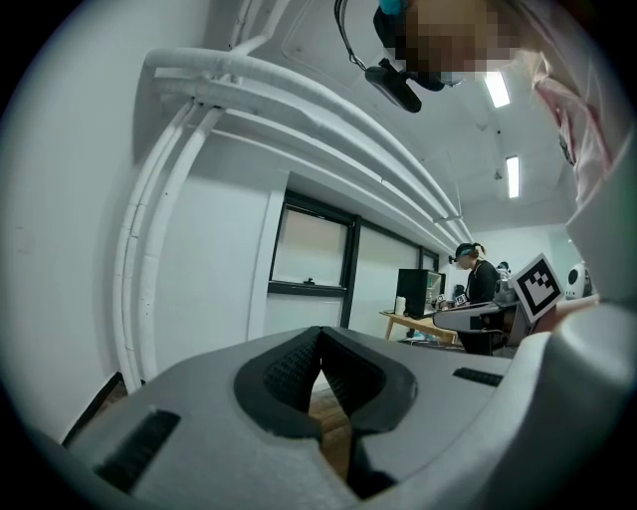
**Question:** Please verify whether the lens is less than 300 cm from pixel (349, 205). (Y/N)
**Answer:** Y

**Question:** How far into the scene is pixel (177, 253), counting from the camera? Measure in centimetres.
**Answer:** It's roughly 70 cm from the lens.

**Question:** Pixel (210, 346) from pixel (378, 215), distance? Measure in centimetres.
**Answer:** About 194 cm.

